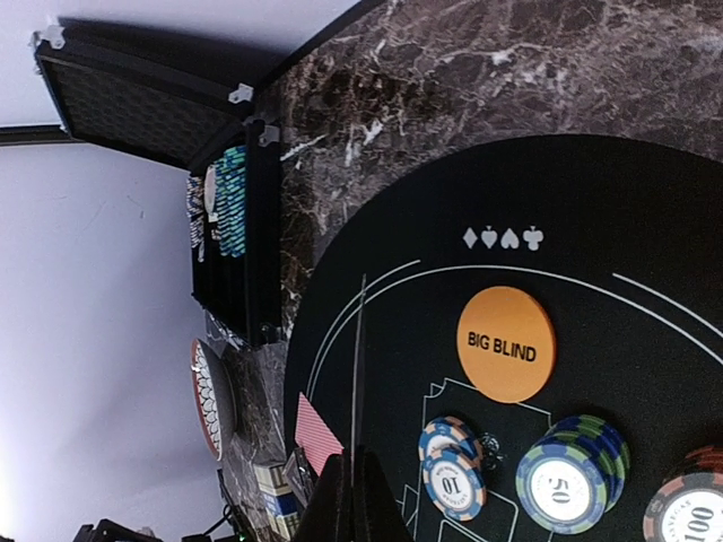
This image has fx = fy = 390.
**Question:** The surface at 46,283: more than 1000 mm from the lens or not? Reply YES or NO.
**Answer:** NO

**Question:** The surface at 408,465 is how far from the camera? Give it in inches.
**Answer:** 8.1 in

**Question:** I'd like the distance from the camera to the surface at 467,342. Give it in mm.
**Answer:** 163 mm

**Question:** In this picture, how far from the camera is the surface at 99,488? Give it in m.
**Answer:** 0.614 m

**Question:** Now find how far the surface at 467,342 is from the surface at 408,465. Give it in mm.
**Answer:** 94 mm

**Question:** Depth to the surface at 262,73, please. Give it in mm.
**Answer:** 367 mm

